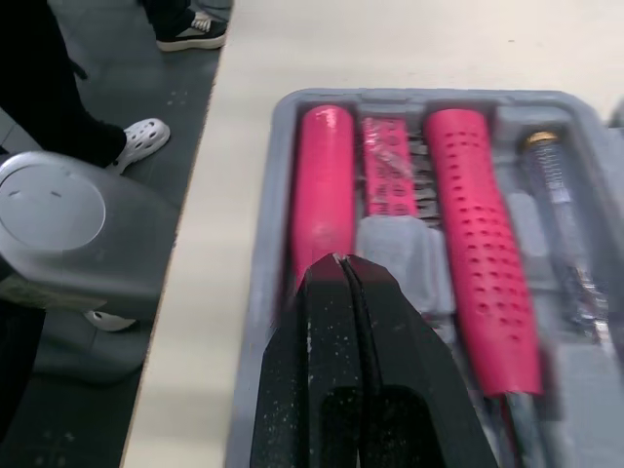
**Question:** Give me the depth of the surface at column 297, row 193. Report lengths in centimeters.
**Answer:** 13.3 centimetres

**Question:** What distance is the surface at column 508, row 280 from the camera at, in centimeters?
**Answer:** 11.1 centimetres

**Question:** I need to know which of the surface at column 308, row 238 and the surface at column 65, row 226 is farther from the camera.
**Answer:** the surface at column 65, row 226

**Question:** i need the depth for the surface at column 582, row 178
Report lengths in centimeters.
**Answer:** 13.1 centimetres

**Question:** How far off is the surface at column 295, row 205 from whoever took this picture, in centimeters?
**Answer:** 13.2 centimetres

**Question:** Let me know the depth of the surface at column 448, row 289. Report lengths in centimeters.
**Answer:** 11.5 centimetres

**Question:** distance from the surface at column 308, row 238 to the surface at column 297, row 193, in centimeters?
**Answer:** 2.1 centimetres

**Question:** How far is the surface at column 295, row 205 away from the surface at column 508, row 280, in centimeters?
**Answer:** 7.0 centimetres

